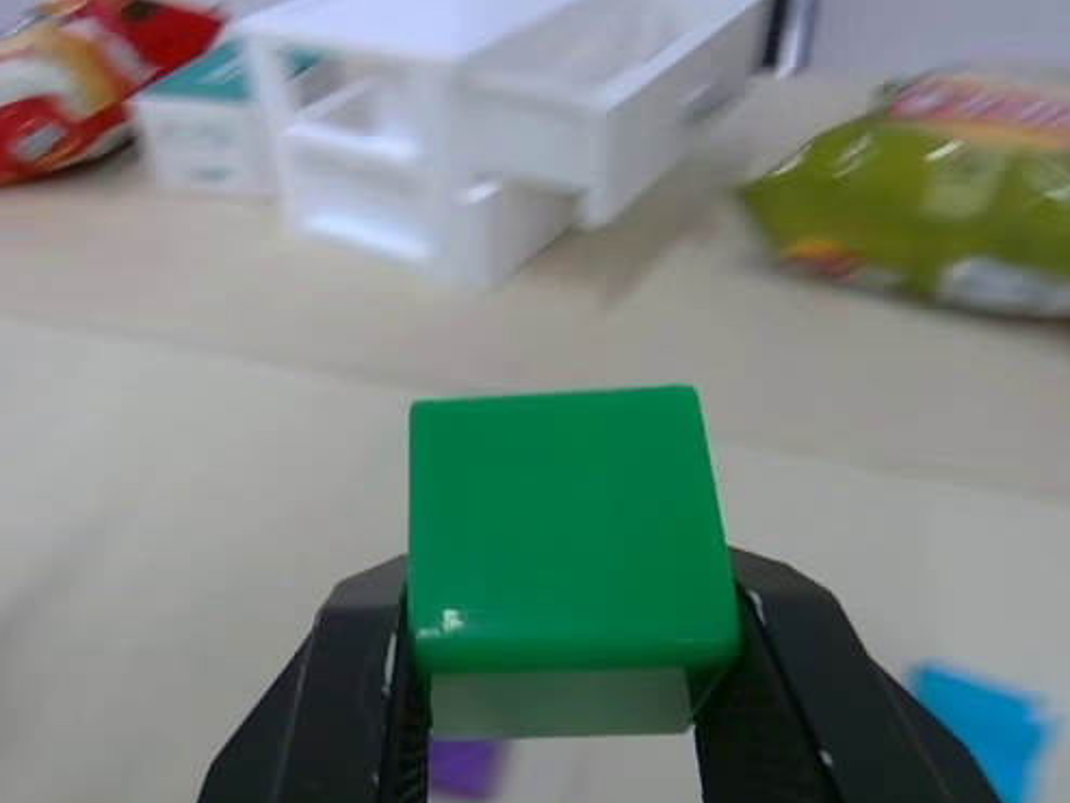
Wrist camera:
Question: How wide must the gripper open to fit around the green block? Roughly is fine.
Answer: 1in

